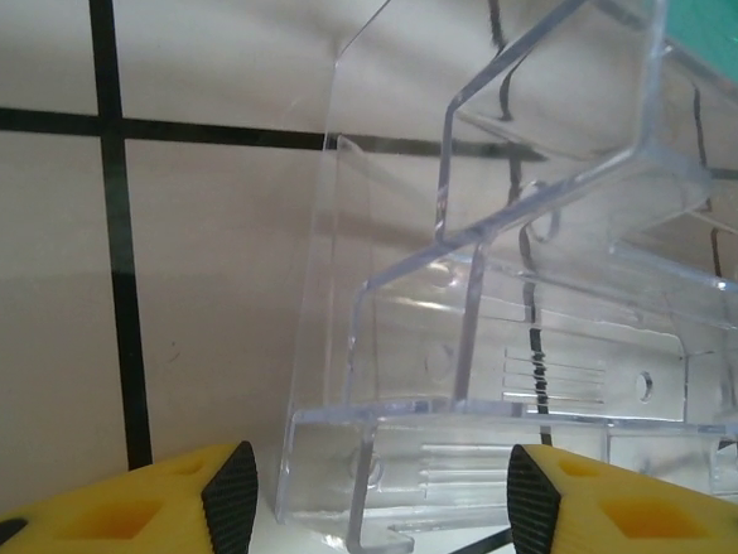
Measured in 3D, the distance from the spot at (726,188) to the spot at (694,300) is 2.0 in.
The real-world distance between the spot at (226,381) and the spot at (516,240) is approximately 3.3 in.
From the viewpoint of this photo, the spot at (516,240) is 5.3 in away.
